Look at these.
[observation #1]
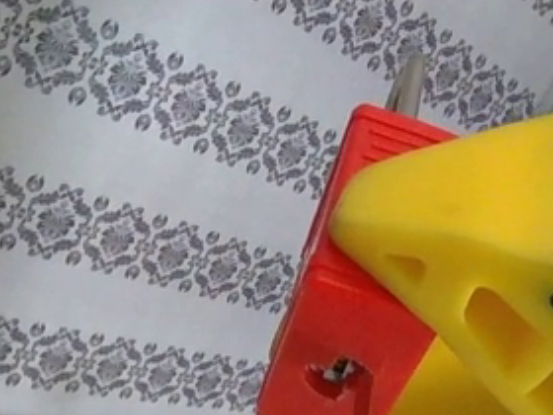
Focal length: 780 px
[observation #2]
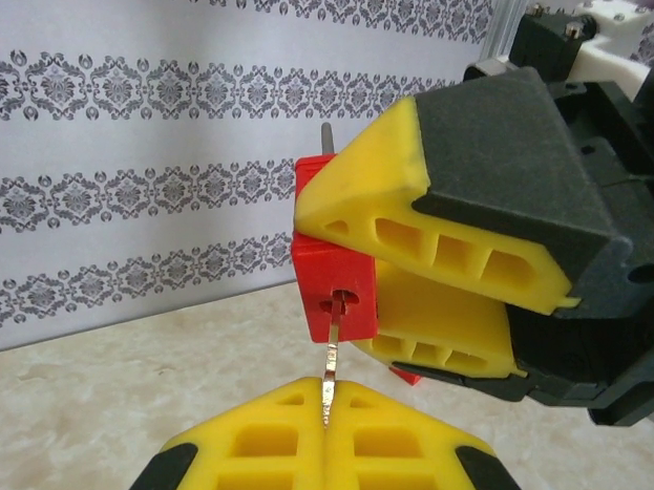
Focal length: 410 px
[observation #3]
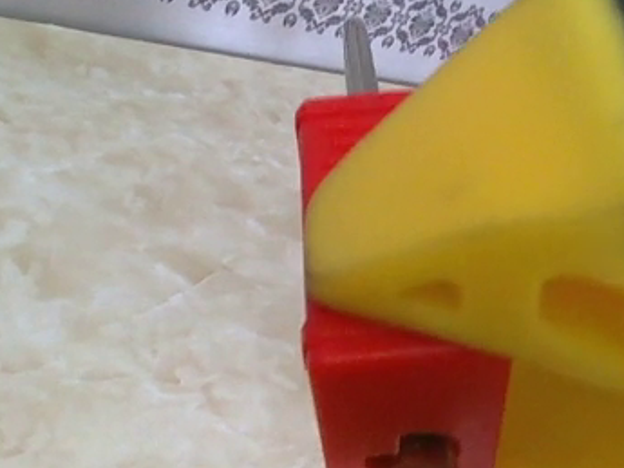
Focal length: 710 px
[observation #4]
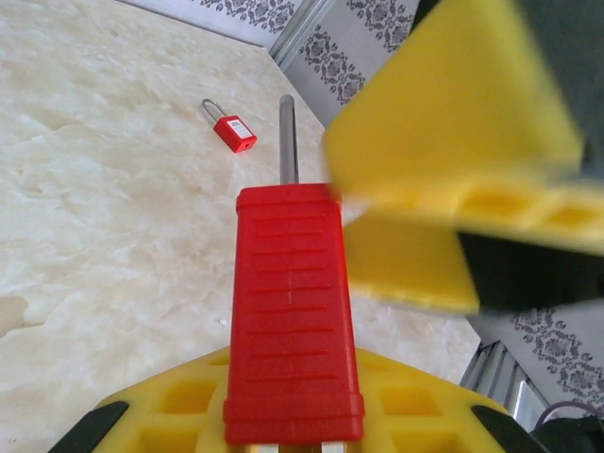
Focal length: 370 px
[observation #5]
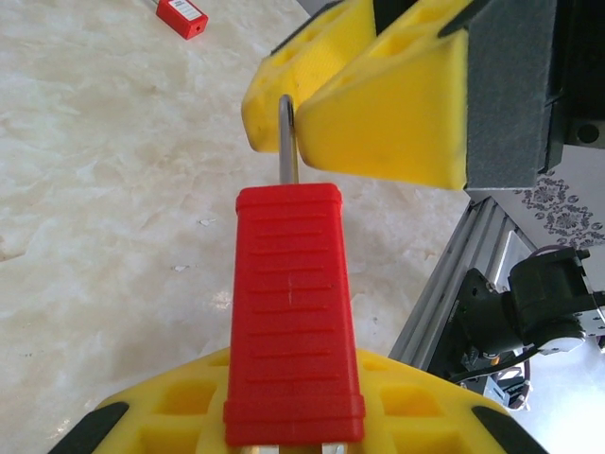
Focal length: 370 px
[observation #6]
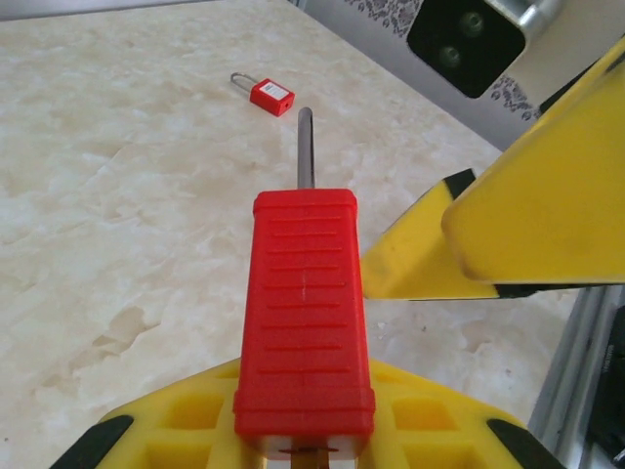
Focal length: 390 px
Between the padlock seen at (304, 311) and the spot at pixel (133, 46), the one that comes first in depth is the padlock seen at (304, 311).
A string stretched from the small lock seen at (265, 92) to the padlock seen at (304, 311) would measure 469 mm.
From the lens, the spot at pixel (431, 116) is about 616 mm away.
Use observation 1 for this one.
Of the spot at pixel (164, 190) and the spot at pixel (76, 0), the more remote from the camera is the spot at pixel (164, 190).
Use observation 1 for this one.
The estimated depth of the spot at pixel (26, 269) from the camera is 666 mm.
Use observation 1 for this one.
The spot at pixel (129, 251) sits 706 mm from the camera.
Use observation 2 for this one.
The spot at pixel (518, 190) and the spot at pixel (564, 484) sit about 574 mm from each other.
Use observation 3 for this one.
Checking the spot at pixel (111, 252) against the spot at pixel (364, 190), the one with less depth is the spot at pixel (364, 190).
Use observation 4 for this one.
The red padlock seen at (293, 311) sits 61 mm from the camera.
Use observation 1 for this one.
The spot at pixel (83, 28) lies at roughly 593 mm from the camera.
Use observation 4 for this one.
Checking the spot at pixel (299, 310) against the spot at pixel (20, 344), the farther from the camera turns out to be the spot at pixel (20, 344).
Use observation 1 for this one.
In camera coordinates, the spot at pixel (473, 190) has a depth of 103 mm.
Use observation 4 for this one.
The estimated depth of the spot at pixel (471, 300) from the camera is 136 mm.
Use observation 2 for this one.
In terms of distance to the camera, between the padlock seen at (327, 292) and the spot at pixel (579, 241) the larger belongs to the padlock seen at (327, 292).
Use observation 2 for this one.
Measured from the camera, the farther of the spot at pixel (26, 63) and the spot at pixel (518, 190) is the spot at pixel (26, 63).
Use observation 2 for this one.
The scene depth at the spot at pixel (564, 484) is 496 mm.
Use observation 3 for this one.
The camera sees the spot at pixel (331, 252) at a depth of 69 mm.
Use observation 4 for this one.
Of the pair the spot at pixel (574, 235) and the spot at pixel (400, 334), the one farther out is the spot at pixel (400, 334).
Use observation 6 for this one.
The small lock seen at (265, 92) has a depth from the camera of 485 mm.
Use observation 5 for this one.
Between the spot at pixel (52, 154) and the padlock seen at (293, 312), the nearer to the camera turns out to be the padlock seen at (293, 312).
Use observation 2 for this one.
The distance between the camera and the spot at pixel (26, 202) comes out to 482 mm.
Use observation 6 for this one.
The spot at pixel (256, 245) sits 69 mm from the camera.
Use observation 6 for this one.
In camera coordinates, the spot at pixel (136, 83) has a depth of 456 mm.
